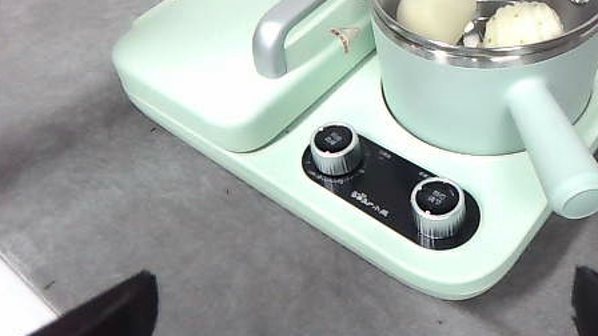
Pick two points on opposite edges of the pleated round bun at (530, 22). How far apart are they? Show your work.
Real size ≈ 4.6 cm
Endpoints: (486, 26), (559, 20)
Apparent size = √((559 - 486)² + (26 - 20)²) = 73 px
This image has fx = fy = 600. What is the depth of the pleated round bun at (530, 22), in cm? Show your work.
Depth = focal length · real size / apparent size = 600 · 4.6 / 73 = 37.8 cm
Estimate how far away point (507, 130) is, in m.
0.381
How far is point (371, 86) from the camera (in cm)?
46.3
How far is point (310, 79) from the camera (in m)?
0.441
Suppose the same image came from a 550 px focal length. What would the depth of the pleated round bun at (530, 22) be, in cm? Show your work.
Depth = focal length · real size / apparent size = 550 · 4.6 / 73 = 34.7 cm
